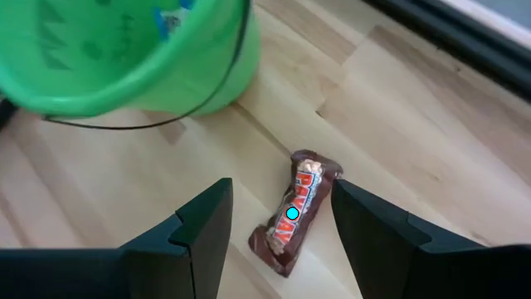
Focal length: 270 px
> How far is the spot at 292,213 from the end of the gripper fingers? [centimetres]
9.6
